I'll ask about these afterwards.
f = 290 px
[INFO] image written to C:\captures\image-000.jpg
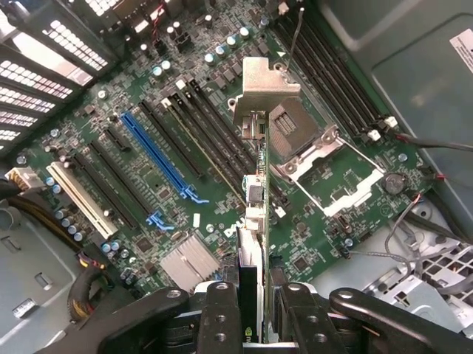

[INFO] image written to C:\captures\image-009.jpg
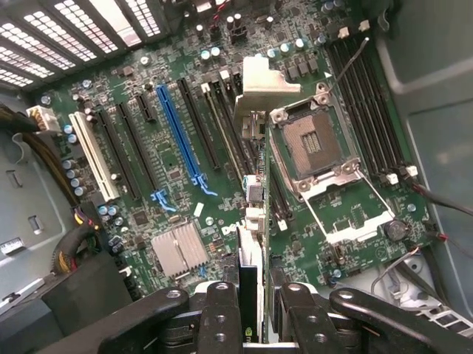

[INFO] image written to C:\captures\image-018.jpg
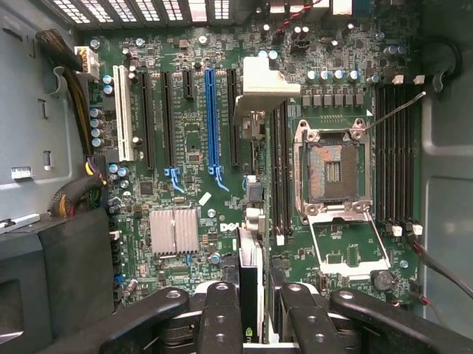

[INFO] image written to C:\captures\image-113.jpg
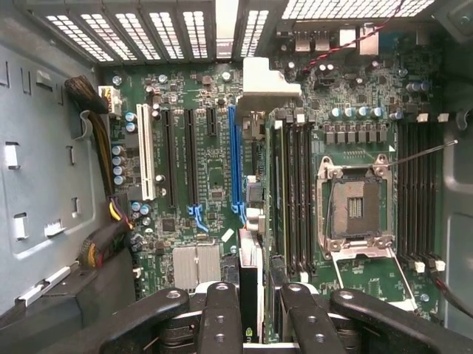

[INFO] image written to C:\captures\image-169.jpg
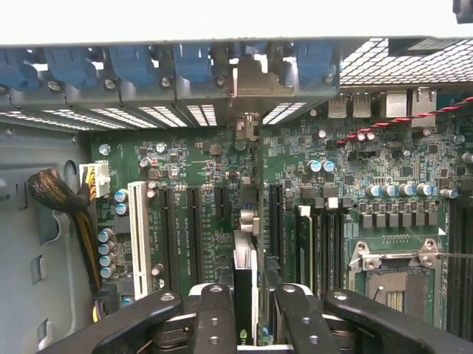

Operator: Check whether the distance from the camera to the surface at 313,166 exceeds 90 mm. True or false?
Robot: true
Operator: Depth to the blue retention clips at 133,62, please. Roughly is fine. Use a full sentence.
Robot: In this image, the depth of the blue retention clips at 133,62 is roughly 93 mm.
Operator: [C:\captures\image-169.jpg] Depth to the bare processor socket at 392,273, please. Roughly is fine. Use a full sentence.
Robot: The distance from the camera to the bare processor socket at 392,273 comes out to 228 mm.
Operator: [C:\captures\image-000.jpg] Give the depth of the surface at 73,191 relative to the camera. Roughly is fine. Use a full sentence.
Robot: From where the picture was taken, the surface at 73,191 is about 268 mm away.
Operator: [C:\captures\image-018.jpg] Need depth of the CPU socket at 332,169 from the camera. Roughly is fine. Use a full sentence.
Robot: Relative to the camera, the CPU socket at 332,169 sits at a depth of 286 mm.
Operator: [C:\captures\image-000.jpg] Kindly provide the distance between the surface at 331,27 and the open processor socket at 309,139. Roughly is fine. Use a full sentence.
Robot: Between the surface at 331,27 and the open processor socket at 309,139, the distance is 111 mm.
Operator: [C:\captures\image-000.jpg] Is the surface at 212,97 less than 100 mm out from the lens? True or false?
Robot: false
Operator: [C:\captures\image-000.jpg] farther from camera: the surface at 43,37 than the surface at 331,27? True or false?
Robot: false
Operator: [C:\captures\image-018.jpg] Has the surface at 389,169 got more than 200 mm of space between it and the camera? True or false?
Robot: true
